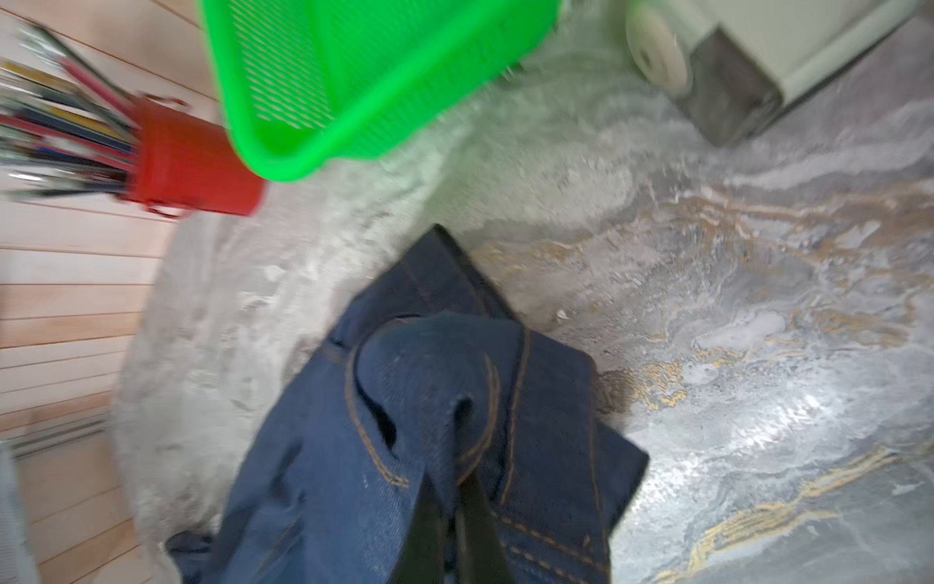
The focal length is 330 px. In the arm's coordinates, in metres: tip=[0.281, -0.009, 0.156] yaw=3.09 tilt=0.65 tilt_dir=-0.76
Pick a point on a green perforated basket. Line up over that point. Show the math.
Green perforated basket: at (338, 74)
Going straight down, the gripper lands at: (559, 355)
Offset right in the image: about -0.202 m
Offset up in the image: about 0.224 m
Image right, in the arm's axes = (cos(yaw), sin(yaw)) = (cos(3.09), sin(3.09)) = (-0.999, 0.052)
Image up, in the arm's axes = (-sin(yaw), cos(yaw)) = (-0.052, -0.999)
Move = offset right * image right + offset up * image up = -0.202 * (-0.999, 0.052) + 0.224 * (-0.052, -0.999) = (0.190, -0.234) m
Target = tip + move = (0.281, -0.009) + (0.190, -0.234) = (0.471, -0.243) m
Length of the move = sqrt(0.190^2 + (-0.234)^2) = 0.301 m
Lined up before the move (within 0.02 m)? 0.301 >= 0.02, so no
